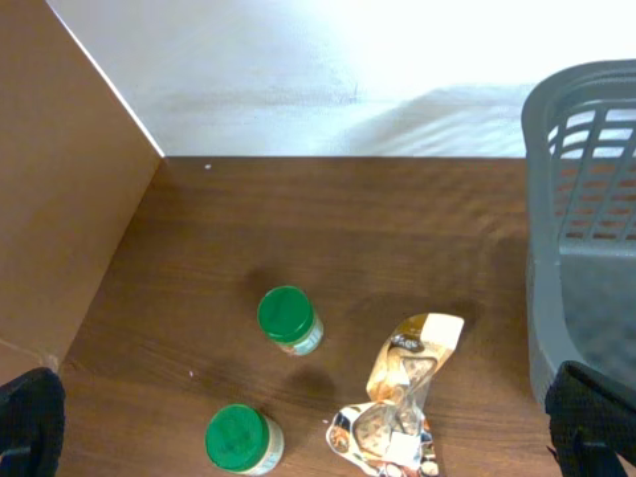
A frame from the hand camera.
Tell me how far into the scene the crumpled snack packet near x=402, y=399 sits, measured from the camera. -> 0.473 m.
What's the depth to the surface at x=243, y=392? -> I'd estimate 0.569 m.
If you measured straight from the crumpled snack packet near x=402, y=399 to the surface at x=243, y=392 with a ruler, what would you get? -> Around 0.216 m, point to point.
Need the farther of the surface at x=147, y=289 and the surface at x=414, y=60 from the camera. -> the surface at x=147, y=289
the depth at the surface at x=49, y=151? -> Somewhere near 0.617 m.
The surface at x=333, y=178 — depth? -> The depth is 0.728 m.
